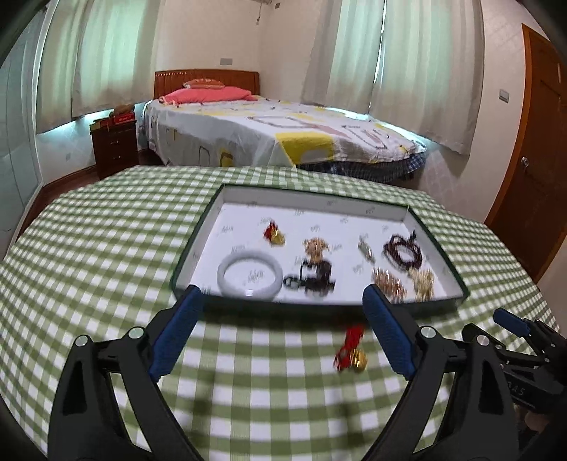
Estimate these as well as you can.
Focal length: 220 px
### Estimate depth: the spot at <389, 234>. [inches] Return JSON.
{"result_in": 12.9}

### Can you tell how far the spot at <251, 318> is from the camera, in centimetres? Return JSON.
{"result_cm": 18.9}

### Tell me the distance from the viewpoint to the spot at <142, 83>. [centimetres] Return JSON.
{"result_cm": 145.2}

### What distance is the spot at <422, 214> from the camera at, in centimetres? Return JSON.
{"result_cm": 41.2}

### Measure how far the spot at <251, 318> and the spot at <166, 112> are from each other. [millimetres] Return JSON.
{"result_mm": 1481}

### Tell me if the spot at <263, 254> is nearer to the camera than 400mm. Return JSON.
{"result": true}

